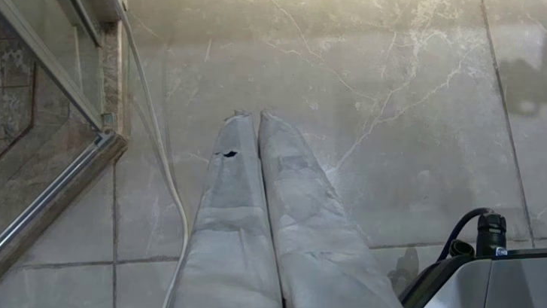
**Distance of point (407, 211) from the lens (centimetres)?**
About 72.1cm

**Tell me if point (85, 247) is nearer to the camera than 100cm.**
Yep

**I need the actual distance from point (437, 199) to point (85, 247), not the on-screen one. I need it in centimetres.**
About 50.7cm

